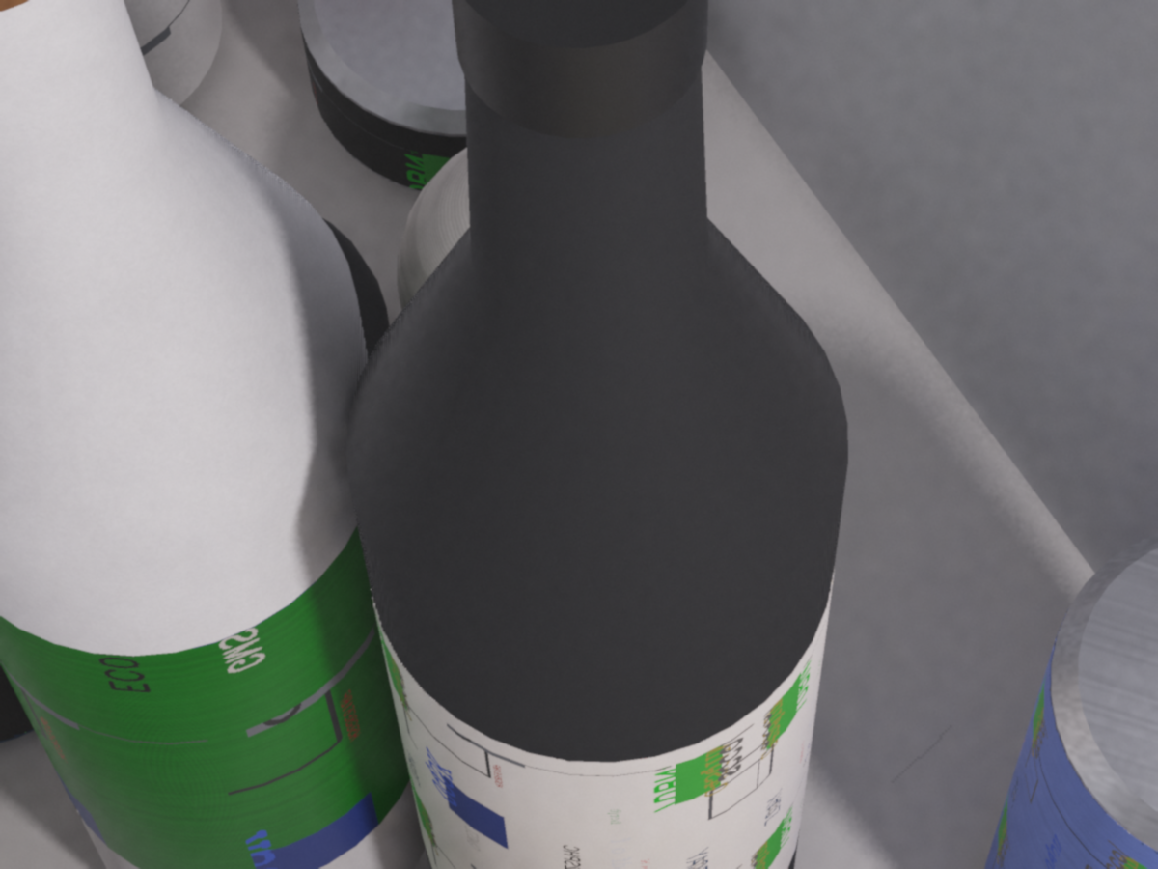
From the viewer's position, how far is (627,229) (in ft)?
1.08

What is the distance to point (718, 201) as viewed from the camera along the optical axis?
2.123 feet

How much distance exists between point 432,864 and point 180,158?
0.635ft

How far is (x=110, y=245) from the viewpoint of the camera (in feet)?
1.20

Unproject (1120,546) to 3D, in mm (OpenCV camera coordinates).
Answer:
(117, 24, 575)

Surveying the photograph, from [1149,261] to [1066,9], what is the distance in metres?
0.05

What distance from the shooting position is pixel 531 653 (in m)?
0.38

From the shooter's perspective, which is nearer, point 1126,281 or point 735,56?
point 1126,281

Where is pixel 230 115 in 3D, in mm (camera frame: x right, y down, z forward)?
(-87, -79, 663)

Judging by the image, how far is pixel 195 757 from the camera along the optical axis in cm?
46.4

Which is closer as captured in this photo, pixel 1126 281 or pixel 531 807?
pixel 531 807

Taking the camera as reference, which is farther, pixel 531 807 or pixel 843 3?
pixel 843 3

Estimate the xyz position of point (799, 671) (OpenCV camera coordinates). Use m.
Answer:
(0.035, 0.038, 0.427)

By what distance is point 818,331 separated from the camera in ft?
2.06

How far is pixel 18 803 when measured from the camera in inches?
22.64

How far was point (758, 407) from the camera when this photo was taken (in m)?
0.37

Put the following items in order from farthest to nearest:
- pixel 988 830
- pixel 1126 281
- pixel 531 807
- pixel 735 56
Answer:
pixel 735 56, pixel 988 830, pixel 1126 281, pixel 531 807

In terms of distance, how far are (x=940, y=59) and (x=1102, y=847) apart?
0.17 m

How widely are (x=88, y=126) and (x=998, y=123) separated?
240mm

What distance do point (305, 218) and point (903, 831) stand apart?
22.5cm

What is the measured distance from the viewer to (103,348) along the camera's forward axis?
0.37m

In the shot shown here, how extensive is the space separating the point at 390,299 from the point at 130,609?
0.23 meters

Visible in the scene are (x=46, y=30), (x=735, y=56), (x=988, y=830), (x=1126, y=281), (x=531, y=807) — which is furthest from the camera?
(x=735, y=56)
